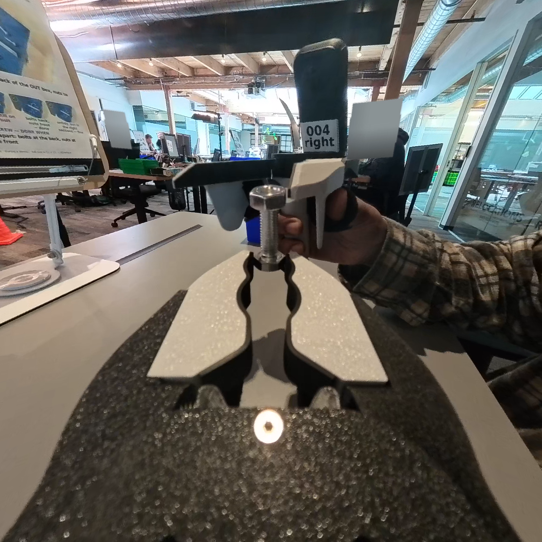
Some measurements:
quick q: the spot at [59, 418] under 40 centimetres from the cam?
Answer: yes
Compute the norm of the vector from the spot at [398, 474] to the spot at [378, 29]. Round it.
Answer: 474 centimetres
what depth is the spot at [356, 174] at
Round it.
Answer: 18 centimetres
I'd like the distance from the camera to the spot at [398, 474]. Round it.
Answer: 4 centimetres
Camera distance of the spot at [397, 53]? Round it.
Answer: 295 centimetres
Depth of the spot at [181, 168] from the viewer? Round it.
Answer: 240 centimetres
